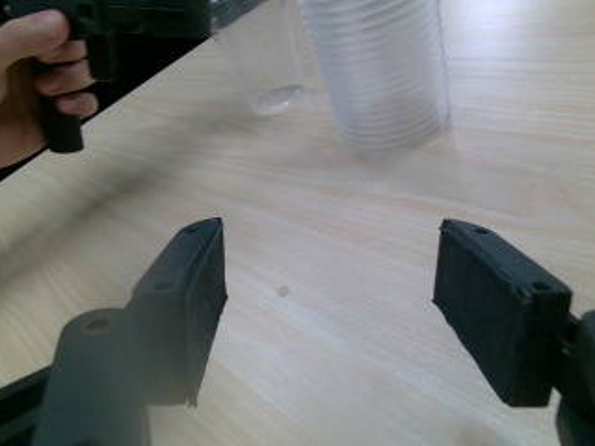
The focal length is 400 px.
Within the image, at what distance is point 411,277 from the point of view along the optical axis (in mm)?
173

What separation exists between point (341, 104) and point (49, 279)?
0.718 ft

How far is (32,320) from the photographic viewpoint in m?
0.238

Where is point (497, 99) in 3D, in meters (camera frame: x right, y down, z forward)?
(0.120, -0.075, 0.243)

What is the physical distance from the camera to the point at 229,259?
220 mm

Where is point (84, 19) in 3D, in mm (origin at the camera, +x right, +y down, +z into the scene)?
(-121, -116, 227)

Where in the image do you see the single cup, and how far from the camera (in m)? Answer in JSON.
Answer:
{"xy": [261, 56], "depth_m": 0.302}

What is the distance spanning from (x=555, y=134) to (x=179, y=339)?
0.213 metres

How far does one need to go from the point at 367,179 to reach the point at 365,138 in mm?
27

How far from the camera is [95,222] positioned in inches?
11.73

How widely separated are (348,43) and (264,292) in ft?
0.429

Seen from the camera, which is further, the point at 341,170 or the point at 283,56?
the point at 283,56

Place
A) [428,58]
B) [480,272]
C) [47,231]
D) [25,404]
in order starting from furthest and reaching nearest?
[47,231], [428,58], [480,272], [25,404]

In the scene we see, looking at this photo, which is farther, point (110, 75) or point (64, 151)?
point (64, 151)

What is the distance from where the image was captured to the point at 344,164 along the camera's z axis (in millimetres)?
246

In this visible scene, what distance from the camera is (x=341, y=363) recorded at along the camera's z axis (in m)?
0.155

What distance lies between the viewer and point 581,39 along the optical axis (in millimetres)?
259

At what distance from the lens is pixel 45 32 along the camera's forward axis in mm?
222
